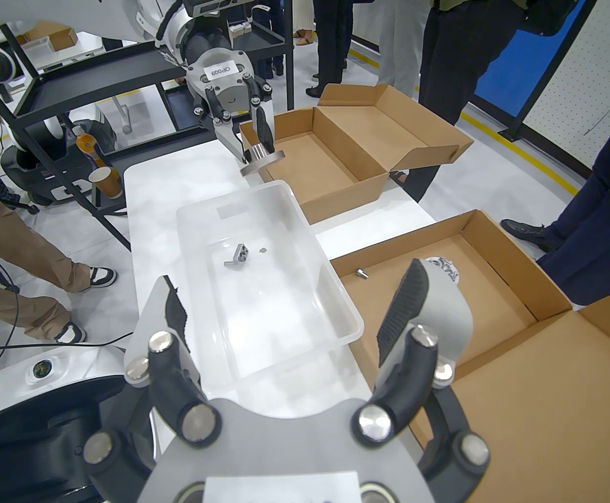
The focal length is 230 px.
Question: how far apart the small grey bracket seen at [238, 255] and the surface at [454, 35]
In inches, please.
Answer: 37.0 inches

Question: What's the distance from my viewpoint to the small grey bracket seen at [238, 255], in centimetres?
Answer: 42.5 centimetres

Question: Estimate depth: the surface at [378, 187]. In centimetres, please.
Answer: 50.4 centimetres

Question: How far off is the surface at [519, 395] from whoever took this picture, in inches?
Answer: 10.3 inches

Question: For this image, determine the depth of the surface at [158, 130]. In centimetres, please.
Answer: 171.4 centimetres

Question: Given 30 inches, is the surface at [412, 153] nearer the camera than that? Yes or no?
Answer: yes

